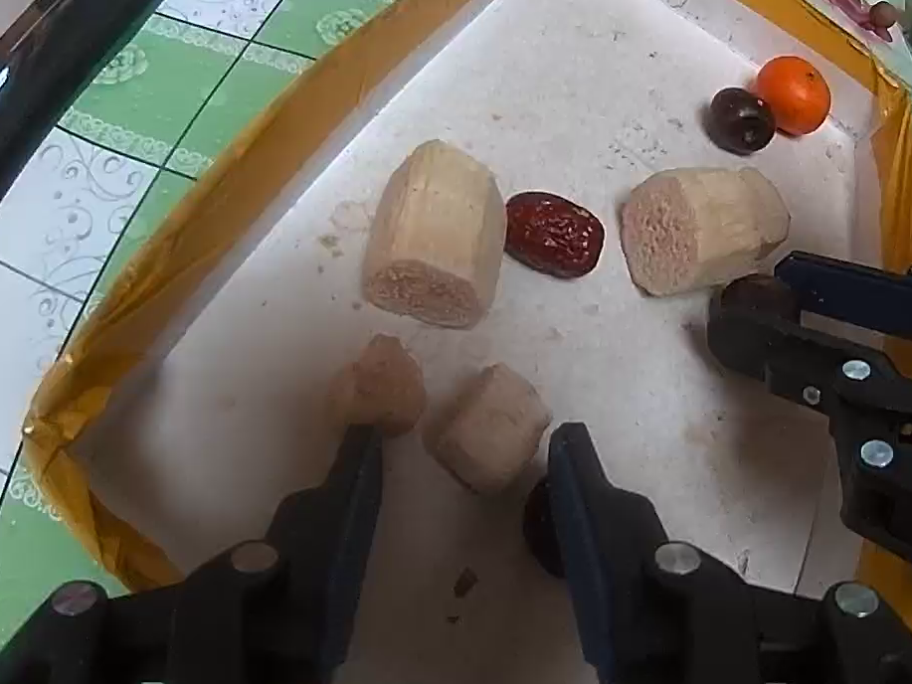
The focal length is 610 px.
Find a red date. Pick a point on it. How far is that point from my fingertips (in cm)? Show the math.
Where the fingertips would meet: at (460, 443), depth ≈ 13.1 cm
Red date: at (551, 233), depth ≈ 16.0 cm
Ahead = object depth − fingertip depth = 16.0 − 13.1 = 2.9 cm
Right of the fingertips ≈ 2.4 cm
Down from the fingertips ≈ -4.8 cm
Total distance = √(ahead² + right² + down²) = √(2.9² + 2.4² + (-4.8)²) = 6.1 cm
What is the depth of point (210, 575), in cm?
7.1
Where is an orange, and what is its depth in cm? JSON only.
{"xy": [789, 85], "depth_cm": 21.8}
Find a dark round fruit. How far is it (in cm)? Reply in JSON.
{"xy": [739, 125], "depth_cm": 20.6}
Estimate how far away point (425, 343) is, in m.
0.152
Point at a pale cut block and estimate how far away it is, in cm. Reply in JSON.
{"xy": [435, 247], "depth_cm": 13.3}
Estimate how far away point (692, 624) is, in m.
0.063
